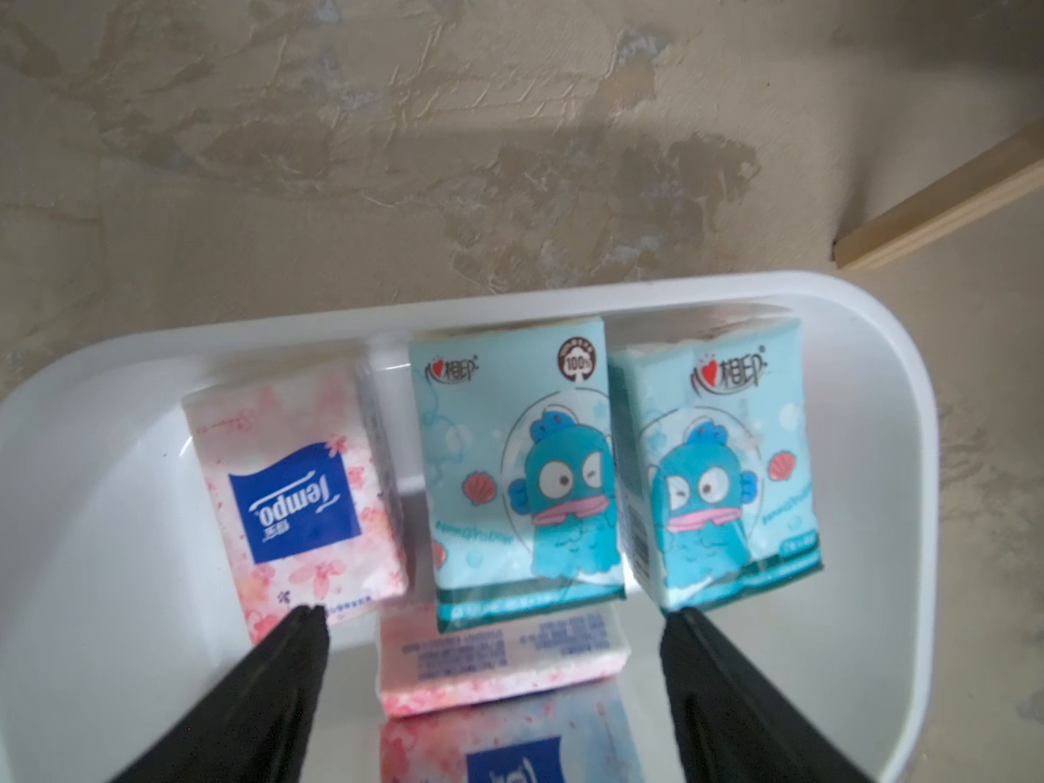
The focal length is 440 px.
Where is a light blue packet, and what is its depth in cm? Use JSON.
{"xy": [708, 403], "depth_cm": 11.4}
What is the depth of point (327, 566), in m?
0.130
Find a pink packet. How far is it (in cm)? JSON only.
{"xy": [286, 438], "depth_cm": 12.5}
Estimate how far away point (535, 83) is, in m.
0.154
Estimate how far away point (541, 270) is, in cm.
16.2
